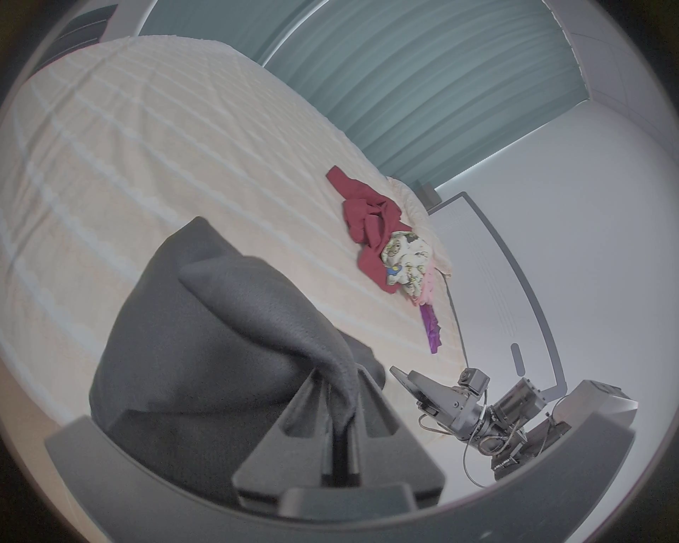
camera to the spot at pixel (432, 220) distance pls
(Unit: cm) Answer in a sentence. The spot at pixel (432, 220) appears at a camera distance of 135 cm.
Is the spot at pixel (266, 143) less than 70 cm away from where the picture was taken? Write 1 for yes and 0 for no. 1
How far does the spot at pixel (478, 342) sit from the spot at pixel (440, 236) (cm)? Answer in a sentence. The direct distance between the spot at pixel (440, 236) and the spot at pixel (478, 342) works out to 78 cm.
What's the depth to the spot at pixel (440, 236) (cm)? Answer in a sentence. The estimated depth of the spot at pixel (440, 236) from the camera is 122 cm.
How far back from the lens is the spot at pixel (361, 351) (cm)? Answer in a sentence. The distance from the camera to the spot at pixel (361, 351) is 27 cm.
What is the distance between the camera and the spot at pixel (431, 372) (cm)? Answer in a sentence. Seen from the camera, the spot at pixel (431, 372) lies at a depth of 46 cm.
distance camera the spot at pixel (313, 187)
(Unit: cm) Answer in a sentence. The spot at pixel (313, 187) is at a depth of 41 cm.
